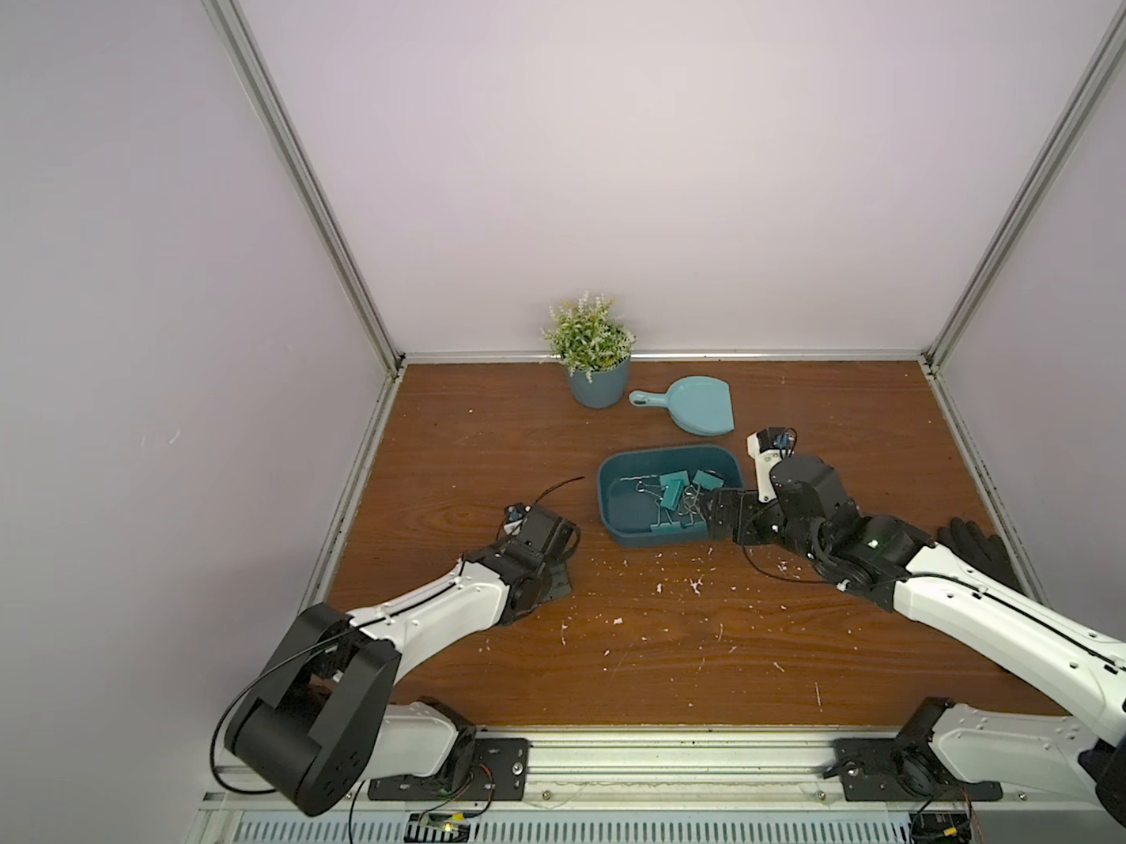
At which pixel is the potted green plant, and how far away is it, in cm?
(587, 335), 102.9 cm
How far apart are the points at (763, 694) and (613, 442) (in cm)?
50.3
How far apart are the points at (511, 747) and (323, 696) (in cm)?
36.1
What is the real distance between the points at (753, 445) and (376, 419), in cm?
83.5
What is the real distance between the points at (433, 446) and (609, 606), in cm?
46.9
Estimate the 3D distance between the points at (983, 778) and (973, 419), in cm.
76.6
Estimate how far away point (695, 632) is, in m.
0.862
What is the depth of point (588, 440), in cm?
110.3
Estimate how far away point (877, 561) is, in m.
0.545
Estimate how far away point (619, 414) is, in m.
1.143
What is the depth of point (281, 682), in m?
0.440
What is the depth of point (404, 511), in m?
1.013
